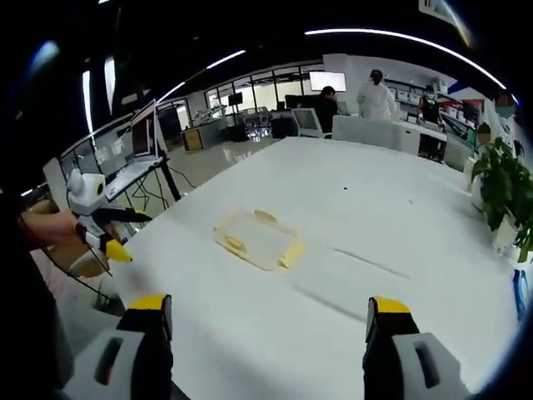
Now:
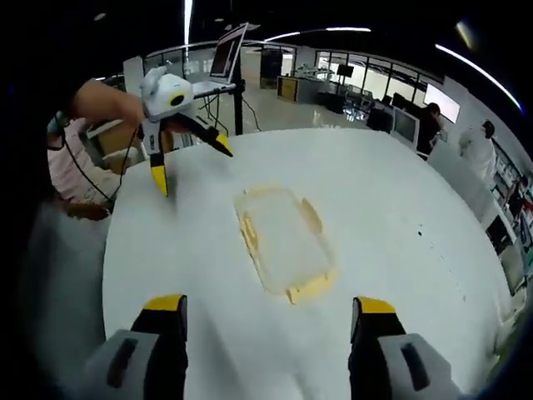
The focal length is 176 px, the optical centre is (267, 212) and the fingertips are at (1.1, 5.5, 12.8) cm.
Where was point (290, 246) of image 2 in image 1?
[264, 240]
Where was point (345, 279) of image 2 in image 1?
[311, 239]
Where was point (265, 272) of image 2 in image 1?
[258, 261]
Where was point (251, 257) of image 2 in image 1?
[243, 259]
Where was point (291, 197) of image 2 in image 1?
[247, 215]
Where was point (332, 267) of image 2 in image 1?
[297, 237]
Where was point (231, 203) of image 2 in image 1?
[209, 240]
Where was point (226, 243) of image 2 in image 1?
[223, 261]
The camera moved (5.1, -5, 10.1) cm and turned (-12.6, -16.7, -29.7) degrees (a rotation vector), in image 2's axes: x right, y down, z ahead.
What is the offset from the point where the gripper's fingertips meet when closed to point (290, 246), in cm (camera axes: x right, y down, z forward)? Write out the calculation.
Match in image 1: (264, 240)
Lens distortion: small
Without the rotation = (264, 240) rotated by (12.6, 16.7, 29.7) degrees = (310, 211)
Parallax in y = 211 - 246 = -35 px
Pixels from centre = 211 - 212 = -1 px
Depth = (focal length * move down - pixels from centre * move ahead) / parallax = (176 * (-5) - (-1) * 10.1) / (-35) = (-880 - (-10.1)) / (-35) = -869.9 / (-35) = 24.9 cm
Right of the camera = (x - centre x) * depth / focal length = (290 - 267) * 24.9 / 176 = 3.3 cm
Down from the camera = (y - centre y) * depth / focal length = (246 - 212) * 24.9 / 176 = 4.8 cm
From the fingertips = (right, down, depth) - fingertips = (3.3, 4.8, 24.9) - (1.1, 5.5, 12.8) = (2.2, -0.7, 12.1) cm
Between the fingers? no
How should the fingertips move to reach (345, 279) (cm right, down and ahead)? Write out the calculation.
Match in image 1: (311, 239)
Lens distortion: too large to triangulate
Depth by eye ~ 21.3 cm
Right of the camera ~ 10.7 cm
Down from the camera ~ 9.2 cm
From the fingertips = (right, down, depth) - fingertips = (10.7, 9.2, 21.3) - (1.1, 5.5, 12.8) = (9.6, 3.7, 8.5) cm
Between the fingers? no
